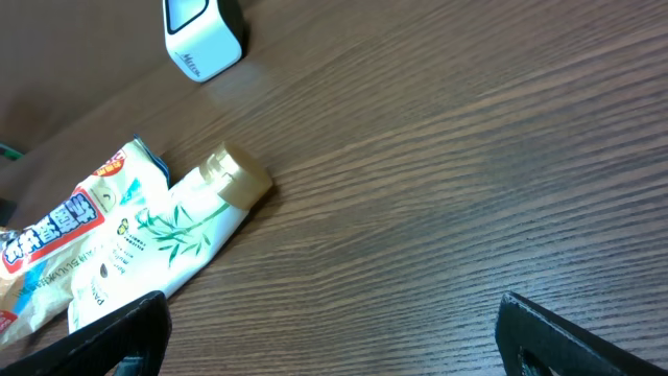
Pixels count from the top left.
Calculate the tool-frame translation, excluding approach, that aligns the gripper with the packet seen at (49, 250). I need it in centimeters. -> To line the gripper up with the packet seen at (49, 250) in its own frame, it should move 25.2 cm left and 10.4 cm down.
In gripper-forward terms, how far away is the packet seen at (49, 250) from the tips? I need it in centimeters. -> The along-axis distance from the fingertips to the packet seen at (49, 250) works out to 17.4 cm.
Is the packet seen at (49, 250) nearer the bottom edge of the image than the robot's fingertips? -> No.
